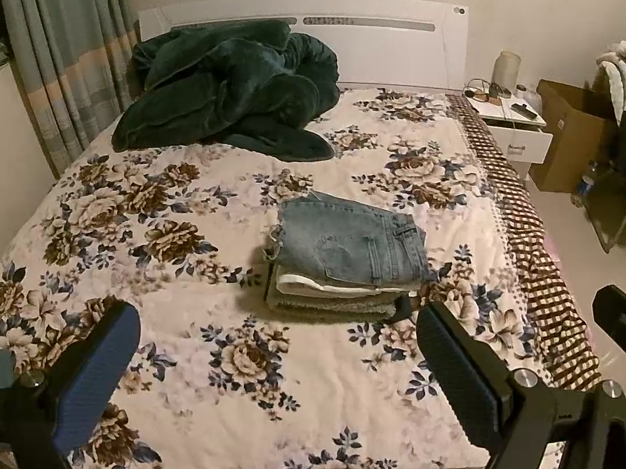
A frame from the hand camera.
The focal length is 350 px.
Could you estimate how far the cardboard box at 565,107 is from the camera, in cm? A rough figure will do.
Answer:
152 centimetres
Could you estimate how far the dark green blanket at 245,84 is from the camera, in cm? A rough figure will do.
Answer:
127 centimetres
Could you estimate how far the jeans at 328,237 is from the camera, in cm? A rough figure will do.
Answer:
76 centimetres
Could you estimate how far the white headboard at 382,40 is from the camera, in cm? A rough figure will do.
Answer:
174 centimetres
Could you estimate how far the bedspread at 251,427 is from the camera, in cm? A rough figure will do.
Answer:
61 centimetres
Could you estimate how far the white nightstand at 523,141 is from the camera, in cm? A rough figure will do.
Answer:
158 centimetres
